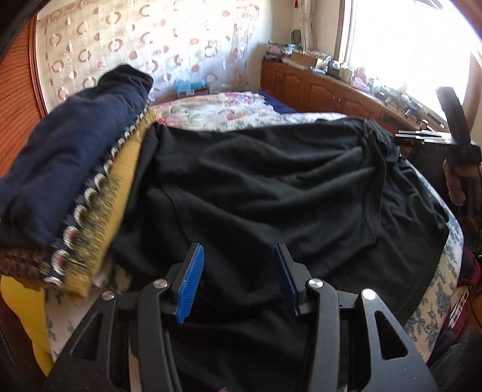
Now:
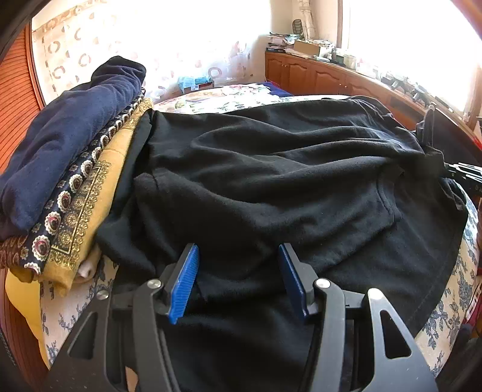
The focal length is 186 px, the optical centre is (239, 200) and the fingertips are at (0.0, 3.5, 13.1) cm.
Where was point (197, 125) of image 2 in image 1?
[202, 142]
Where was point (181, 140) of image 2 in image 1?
[187, 155]
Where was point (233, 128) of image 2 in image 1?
[236, 146]
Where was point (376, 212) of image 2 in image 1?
[360, 232]
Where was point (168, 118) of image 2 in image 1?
[174, 133]
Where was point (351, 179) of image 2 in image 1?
[340, 201]
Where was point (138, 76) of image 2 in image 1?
[145, 87]
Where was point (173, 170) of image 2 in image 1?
[181, 186]
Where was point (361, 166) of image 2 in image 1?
[350, 188]
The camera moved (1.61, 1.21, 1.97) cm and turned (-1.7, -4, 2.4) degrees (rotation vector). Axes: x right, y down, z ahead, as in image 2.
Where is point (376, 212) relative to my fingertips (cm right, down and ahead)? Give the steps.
In image 1: (360, 232)
Lens distortion: too large to triangulate
Depth by eye ≈ 13.6 cm
Right of the camera ≈ 12.5 cm
Down from the camera ≈ 1.1 cm
From the fingertips = (right, down, depth) - fingertips = (12.5, 1.1, 13.6) - (0.0, 3.5, 13.1) = (12.5, -2.4, 0.5) cm
Would closing now pinch that exact spot? no
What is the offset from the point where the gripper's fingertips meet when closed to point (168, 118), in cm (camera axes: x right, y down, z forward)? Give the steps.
In image 1: (174, 133)
Lens distortion: too large to triangulate
Depth by eye ≈ 21.6 cm
Right of the camera ≈ -9.4 cm
Down from the camera ≈ -10.9 cm
From the fingertips = (right, down, depth) - fingertips = (-9.4, -10.9, 21.6) - (0.0, 3.5, 13.1) = (-9.4, -14.4, 8.5) cm
Would closing now pinch that exact spot? no
